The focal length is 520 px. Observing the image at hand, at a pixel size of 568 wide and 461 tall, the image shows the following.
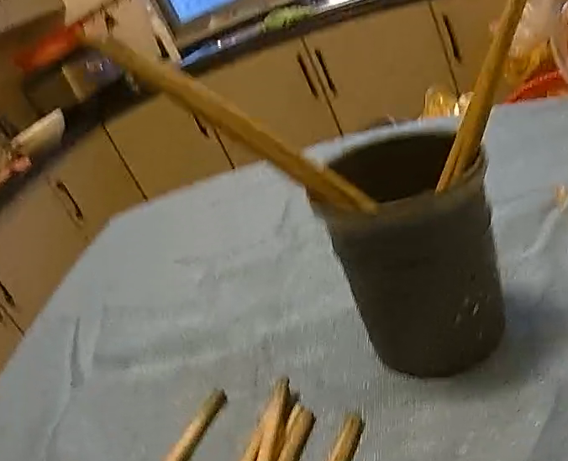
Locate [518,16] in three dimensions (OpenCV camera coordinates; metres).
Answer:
(0.095, -0.098, 0.193)

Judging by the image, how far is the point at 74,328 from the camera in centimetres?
43.8

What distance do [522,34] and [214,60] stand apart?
83.7 cm

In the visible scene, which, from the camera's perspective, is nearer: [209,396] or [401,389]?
[401,389]

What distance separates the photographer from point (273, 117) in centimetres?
153.4

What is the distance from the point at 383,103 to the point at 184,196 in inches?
38.65

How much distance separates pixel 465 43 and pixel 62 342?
126.5cm

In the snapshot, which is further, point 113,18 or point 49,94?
point 113,18

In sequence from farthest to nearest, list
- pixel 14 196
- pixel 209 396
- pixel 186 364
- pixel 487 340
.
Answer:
pixel 14 196, pixel 186 364, pixel 209 396, pixel 487 340

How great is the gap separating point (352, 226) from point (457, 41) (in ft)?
4.238

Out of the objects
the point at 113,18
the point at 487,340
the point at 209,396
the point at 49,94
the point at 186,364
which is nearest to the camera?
the point at 487,340

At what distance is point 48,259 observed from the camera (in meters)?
1.282

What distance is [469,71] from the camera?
1337 mm

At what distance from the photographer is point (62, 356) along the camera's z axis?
0.406 meters

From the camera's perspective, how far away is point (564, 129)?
16.49 inches

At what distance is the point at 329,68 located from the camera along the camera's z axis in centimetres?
142.1

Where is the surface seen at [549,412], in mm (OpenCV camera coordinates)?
(116, 73, 192)

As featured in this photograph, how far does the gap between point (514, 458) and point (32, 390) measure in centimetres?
36.9

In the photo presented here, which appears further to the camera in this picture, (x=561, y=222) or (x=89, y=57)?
(x=89, y=57)

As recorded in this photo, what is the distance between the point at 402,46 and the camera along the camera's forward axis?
4.407 ft

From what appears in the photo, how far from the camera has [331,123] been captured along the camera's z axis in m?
1.507

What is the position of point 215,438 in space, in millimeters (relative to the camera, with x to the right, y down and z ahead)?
(-37, 108, 255)

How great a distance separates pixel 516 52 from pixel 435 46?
28.2 centimetres
